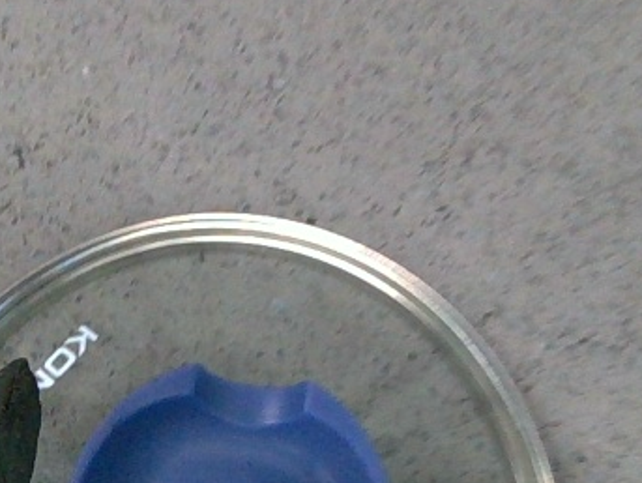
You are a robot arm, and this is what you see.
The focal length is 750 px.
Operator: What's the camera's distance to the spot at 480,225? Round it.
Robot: Roughly 23 cm.
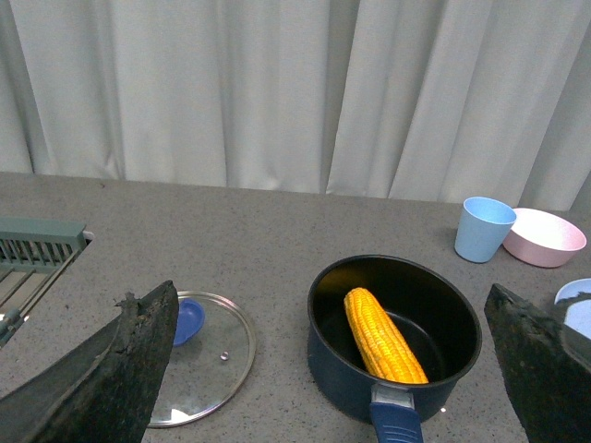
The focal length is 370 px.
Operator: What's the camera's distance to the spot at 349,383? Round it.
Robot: Roughly 32 cm.
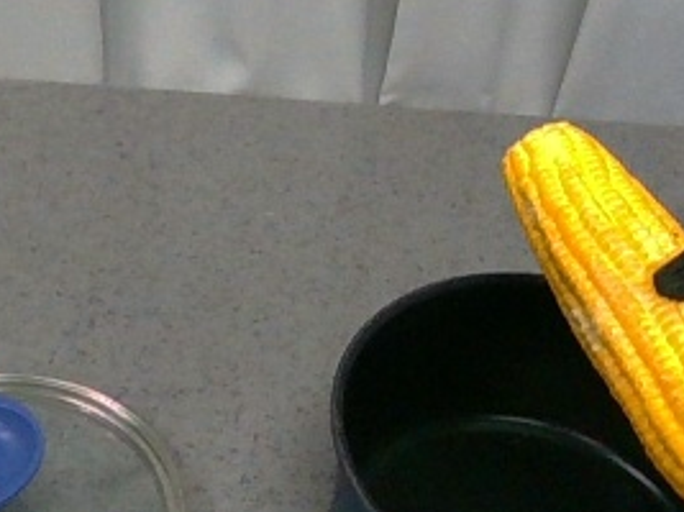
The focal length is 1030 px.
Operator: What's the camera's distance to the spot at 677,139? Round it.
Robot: Roughly 73 cm.
